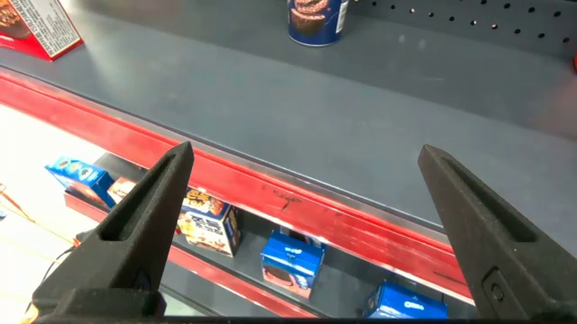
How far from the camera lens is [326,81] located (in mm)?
336

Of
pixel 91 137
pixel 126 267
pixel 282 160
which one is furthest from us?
pixel 91 137

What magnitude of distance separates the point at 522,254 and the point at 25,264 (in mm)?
1585

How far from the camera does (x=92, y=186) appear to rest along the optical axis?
2.023 feet

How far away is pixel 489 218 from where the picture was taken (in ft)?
0.28

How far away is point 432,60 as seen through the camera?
1.211 feet

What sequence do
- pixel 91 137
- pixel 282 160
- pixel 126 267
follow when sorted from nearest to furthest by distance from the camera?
pixel 126 267 → pixel 282 160 → pixel 91 137

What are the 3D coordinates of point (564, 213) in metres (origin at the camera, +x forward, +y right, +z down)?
(0.249, 0.243, 0.047)

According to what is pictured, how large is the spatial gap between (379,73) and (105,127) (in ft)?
1.03

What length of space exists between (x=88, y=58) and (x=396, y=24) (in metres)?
0.40

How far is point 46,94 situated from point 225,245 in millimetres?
374

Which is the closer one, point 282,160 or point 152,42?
point 282,160

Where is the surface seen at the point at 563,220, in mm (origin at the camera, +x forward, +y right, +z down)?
(245, 238, 53)

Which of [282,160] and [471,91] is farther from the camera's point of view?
[471,91]

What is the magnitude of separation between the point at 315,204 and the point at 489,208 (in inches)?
7.22

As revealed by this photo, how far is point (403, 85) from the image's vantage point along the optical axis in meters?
0.34

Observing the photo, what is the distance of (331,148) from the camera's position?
27.7cm

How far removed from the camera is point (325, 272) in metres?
0.58

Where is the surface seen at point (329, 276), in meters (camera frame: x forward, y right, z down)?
(0.575, 0.089, 0.232)

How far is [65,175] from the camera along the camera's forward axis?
628 millimetres

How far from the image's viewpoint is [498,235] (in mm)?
78

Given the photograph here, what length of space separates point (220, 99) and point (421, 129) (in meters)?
0.21
